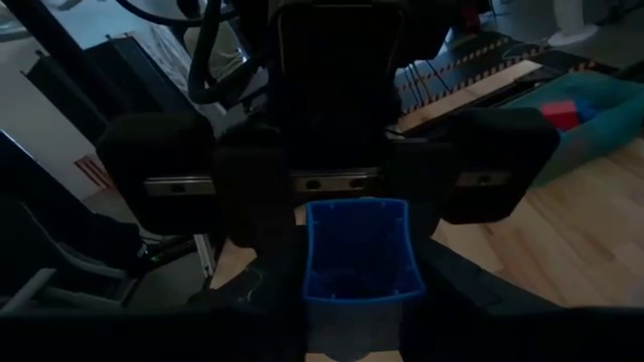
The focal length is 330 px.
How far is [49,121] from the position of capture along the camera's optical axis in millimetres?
3281

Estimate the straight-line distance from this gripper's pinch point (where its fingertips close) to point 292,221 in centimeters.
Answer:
3.2

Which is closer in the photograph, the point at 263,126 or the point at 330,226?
the point at 330,226

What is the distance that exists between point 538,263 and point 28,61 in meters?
4.226

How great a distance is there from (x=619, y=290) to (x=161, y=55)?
437.7 centimetres

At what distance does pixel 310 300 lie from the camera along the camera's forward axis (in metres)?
0.078

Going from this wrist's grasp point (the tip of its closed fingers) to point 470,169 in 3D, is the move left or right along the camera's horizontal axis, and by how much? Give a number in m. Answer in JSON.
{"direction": "right", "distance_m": 0.052}

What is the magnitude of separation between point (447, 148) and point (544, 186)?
394 millimetres

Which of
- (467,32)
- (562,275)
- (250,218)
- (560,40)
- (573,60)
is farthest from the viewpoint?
(467,32)

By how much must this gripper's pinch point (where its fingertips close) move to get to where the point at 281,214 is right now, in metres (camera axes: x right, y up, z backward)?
(-0.028, 0.006, -0.019)

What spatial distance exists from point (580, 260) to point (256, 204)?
1.213ft

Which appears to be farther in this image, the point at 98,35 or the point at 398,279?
the point at 98,35

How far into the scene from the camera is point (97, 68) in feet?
1.782

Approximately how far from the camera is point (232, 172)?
4.85 inches

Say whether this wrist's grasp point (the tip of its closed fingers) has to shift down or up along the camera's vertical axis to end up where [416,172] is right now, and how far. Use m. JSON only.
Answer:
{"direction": "up", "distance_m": 0.023}

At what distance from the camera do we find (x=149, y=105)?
336.2 cm

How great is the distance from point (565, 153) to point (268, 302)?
1.569ft

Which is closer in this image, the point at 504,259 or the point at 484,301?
the point at 484,301

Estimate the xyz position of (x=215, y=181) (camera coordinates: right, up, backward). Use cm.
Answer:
(-4.2, 0.1, -12.5)

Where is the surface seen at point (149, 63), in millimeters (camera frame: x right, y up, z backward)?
(-1912, 1296, -3527)

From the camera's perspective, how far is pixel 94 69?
540mm

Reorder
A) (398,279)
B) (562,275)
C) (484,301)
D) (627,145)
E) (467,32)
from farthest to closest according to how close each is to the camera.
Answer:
1. (467,32)
2. (627,145)
3. (562,275)
4. (398,279)
5. (484,301)

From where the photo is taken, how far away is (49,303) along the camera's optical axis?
49.30 inches

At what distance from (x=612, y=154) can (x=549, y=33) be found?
109.82 inches

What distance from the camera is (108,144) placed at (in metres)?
0.124

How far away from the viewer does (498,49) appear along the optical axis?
2.780 meters

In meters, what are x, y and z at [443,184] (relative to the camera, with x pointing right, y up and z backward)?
(0.047, 0.000, -0.131)
